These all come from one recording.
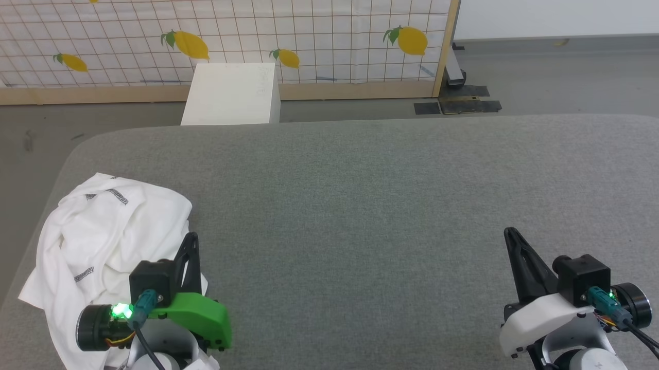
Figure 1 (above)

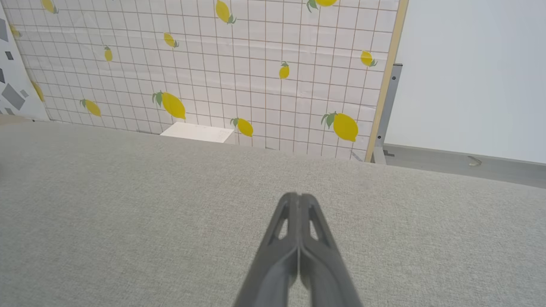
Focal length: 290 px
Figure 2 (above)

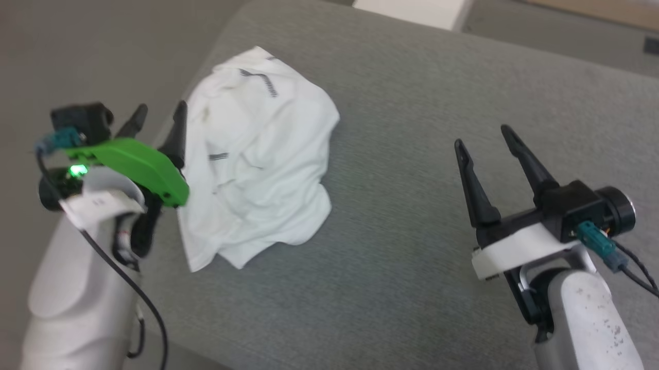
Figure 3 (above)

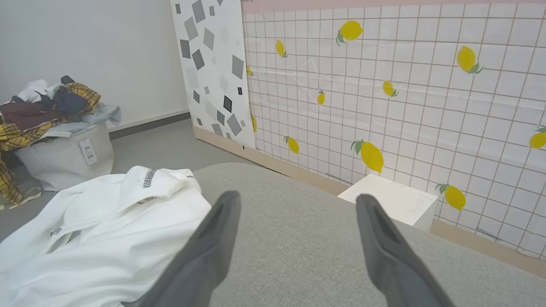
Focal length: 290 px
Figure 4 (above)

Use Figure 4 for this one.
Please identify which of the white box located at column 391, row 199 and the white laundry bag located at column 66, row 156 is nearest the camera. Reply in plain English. It looks like the white box is nearer.
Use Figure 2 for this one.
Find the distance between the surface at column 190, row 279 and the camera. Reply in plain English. The surface at column 190, row 279 sits about 9.9 inches away.
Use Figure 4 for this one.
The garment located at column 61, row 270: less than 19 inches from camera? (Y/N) Y.
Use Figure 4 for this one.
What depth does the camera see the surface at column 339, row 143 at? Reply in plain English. 38.8 inches from the camera.
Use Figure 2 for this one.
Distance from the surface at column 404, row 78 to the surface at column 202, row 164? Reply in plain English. Straight line: 32.4 inches.
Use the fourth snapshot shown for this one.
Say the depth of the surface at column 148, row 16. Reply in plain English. About 68.9 inches.
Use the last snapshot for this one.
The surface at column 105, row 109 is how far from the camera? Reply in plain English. Maybe 53.0 inches.
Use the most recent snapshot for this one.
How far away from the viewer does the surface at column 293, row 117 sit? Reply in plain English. Close to 43.3 inches.
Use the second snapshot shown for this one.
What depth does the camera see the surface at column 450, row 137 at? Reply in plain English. Roughly 40.6 inches from the viewpoint.
